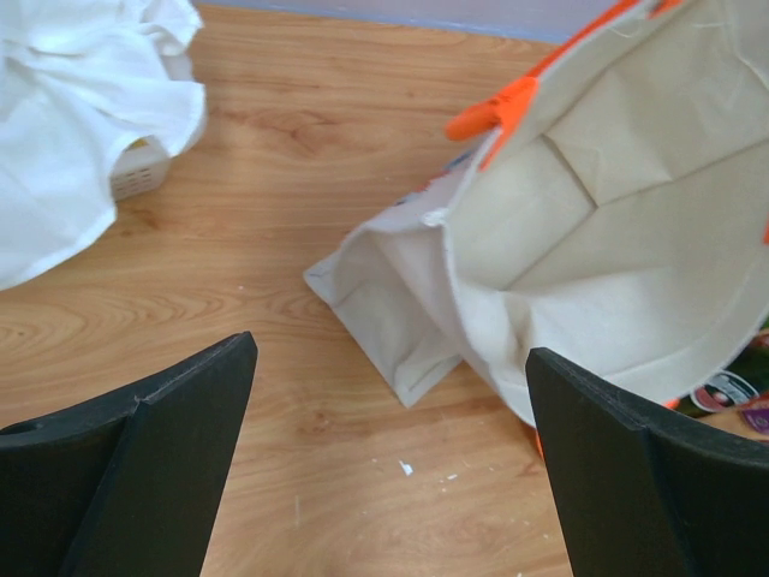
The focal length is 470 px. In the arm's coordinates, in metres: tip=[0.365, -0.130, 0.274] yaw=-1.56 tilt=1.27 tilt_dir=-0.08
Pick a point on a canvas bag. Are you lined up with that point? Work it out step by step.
Canvas bag: pixel (596, 235)
Going straight down, the gripper lands at: (306, 427)
Error right in the image ≈ 0.287 m
Error up in the image ≈ 0.210 m
Image right, in the arm's axes = (cos(yaw), sin(yaw)) = (cos(-1.56), sin(-1.56)) = (0.011, -1.000)
Image up, in the arm's axes = (-sin(yaw), cos(yaw)) = (1.000, 0.011)
Move = error right * image right + error up * image up = 0.287 * (0.011, -1.000) + 0.210 * (1.000, 0.011) = (0.213, -0.285) m
New position = tip + move = (0.365, -0.130) + (0.213, -0.285) = (0.578, -0.415) m
Length of the move = sqrt(0.213^2 + (-0.285)^2) = 0.356 m
Lined up (within 0.02 m)? 0.356 >= 0.02, so no
